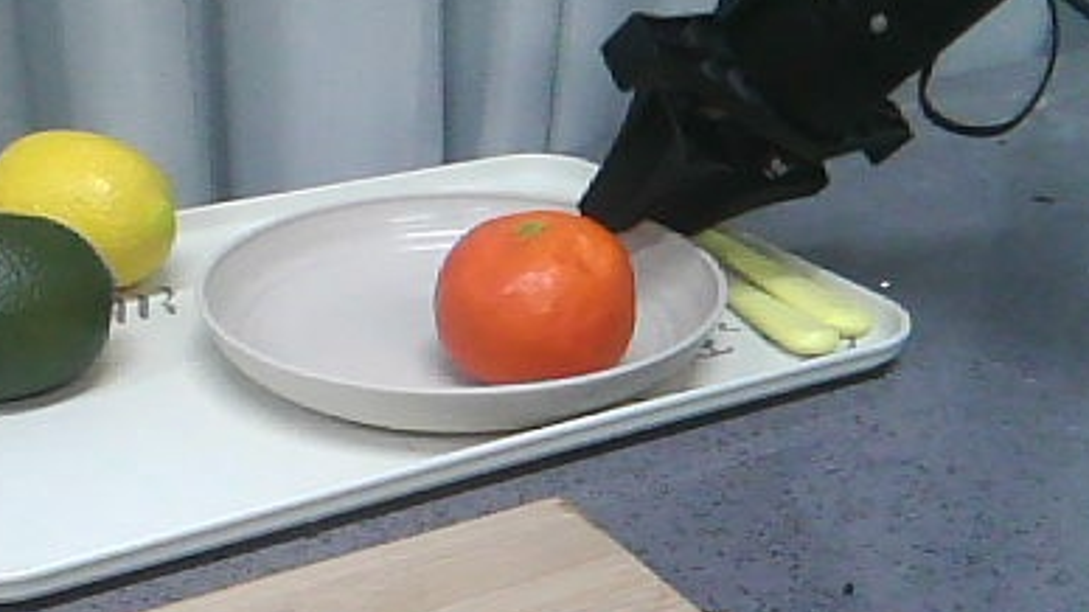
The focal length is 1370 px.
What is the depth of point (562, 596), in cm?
36.7
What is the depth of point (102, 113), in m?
0.65
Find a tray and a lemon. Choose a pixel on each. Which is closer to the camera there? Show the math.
Tray: pixel (166, 459), depth ≈ 46.1 cm
Lemon: pixel (77, 178), depth ≈ 54.4 cm
Depths: 46.1 < 54.4
Closer: tray
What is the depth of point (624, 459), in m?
0.46
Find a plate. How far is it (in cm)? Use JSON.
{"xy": [315, 304], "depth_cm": 57.4}
